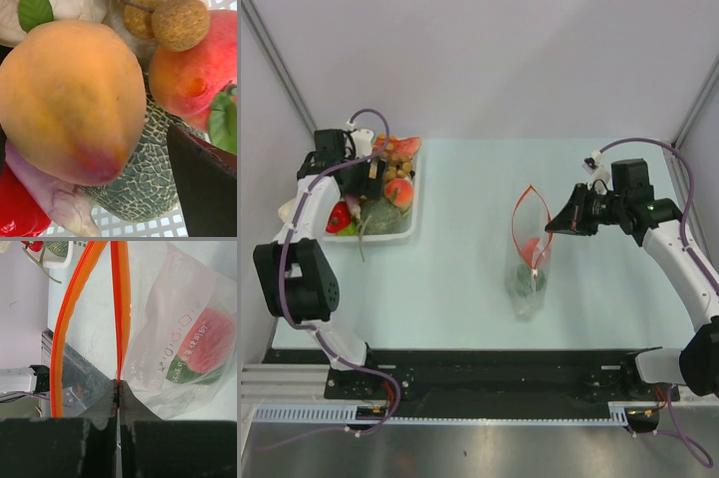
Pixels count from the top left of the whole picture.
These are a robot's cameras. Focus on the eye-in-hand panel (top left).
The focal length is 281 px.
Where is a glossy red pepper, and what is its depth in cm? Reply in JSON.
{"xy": [12, 219], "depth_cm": 18.0}
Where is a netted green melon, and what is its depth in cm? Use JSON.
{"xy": [145, 173], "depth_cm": 17.2}
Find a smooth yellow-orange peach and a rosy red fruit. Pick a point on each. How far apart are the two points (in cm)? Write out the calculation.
Smooth yellow-orange peach: at (69, 97), depth: about 11.6 cm
Rosy red fruit: at (230, 61), depth: about 13.5 cm
Offset in the image plane: about 7.9 cm
Depth offset = 13.5 - 11.6 = 1.9 cm
Distance = sqrt(offset in the image plane^2 + depth offset^2) = sqrt(7.9^2 + 1.9^2) = 8.1 cm
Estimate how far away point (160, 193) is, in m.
0.178
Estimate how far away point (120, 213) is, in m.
0.191
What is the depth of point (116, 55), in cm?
12.5
